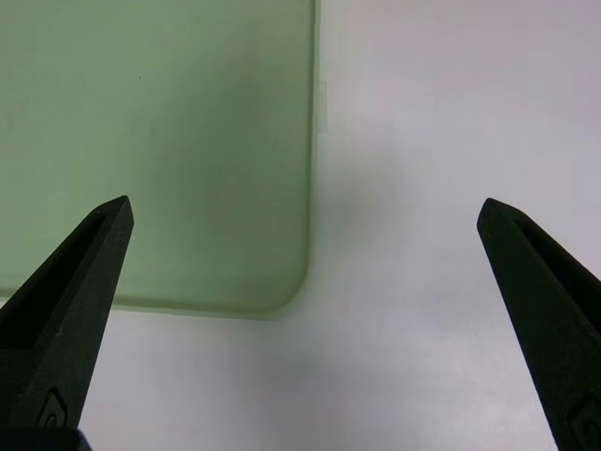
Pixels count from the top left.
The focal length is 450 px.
Need depth of the spot at column 286, row 334 from the camera. In mm, please.
Answer:
267 millimeters
Is the spot at column 376, row 350 out past 200 millimeters from the camera? Return a boolean.
Answer:
true
Depth to the spot at column 538, row 21, please. In mm, please.
Answer:
254 millimeters
Give me the direct distance from the spot at column 538, row 21 to the spot at column 516, row 376. In mm, please.
Answer:
190 millimeters
How far from the camera would you say the spot at column 221, row 303 is in mm?
Answer:
273 millimeters
How much distance separates the camera from the spot at column 156, row 72 in mm?
Answer:
289 millimeters
distance from camera to the spot at column 516, row 376 in mm?
Answer:
245 millimeters
